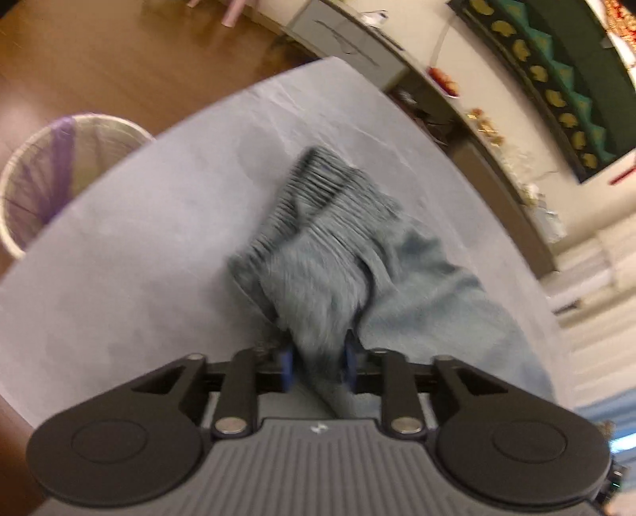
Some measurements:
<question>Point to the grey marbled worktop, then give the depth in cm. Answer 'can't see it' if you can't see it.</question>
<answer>[139, 237], 15 cm</answer>
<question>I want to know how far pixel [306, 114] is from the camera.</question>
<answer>around 30 cm</answer>
